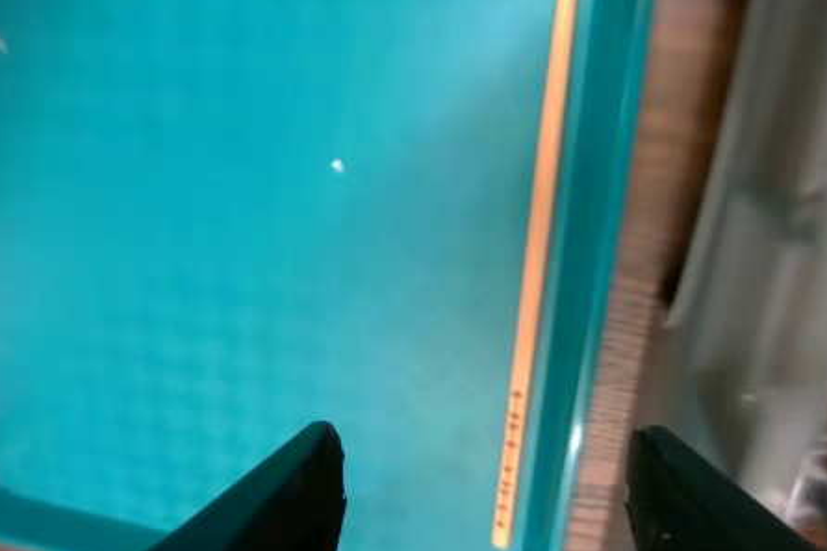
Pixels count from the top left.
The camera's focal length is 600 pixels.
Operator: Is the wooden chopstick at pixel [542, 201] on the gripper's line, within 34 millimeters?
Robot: Yep
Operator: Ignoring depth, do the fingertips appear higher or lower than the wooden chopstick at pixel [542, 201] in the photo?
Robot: Lower
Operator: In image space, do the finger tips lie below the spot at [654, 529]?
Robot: Nope
